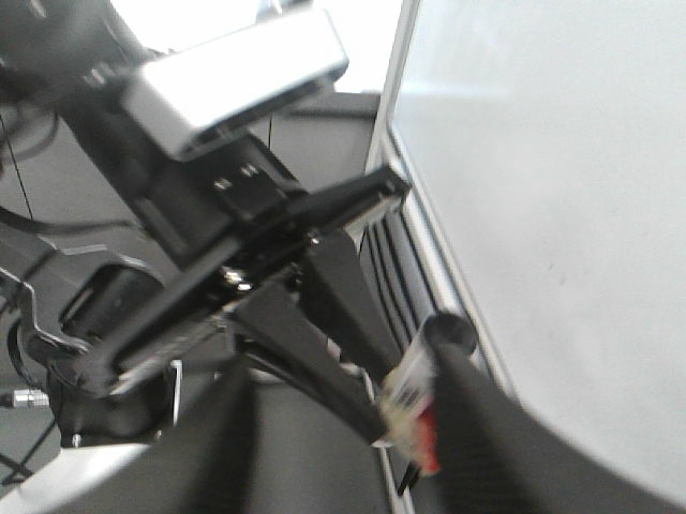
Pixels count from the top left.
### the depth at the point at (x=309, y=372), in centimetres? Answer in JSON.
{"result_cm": 19.0}

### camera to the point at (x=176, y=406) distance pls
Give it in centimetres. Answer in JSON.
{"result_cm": 50.8}

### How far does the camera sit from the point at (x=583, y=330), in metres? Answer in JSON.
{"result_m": 0.383}

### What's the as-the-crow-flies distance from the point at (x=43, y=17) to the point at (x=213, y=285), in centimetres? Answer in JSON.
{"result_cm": 13.0}

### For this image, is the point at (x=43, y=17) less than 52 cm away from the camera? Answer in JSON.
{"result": true}

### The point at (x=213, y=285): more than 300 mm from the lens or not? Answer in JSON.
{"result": false}

